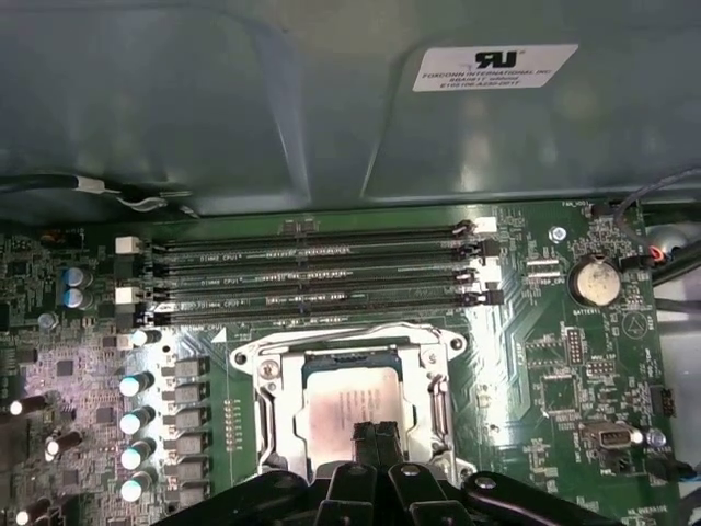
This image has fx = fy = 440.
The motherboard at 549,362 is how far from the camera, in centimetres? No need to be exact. 20
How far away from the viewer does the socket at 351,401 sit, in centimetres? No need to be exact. 18
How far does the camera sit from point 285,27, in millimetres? 76
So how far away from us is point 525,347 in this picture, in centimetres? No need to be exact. 20
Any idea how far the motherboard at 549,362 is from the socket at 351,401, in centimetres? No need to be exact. 9
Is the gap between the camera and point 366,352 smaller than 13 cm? no
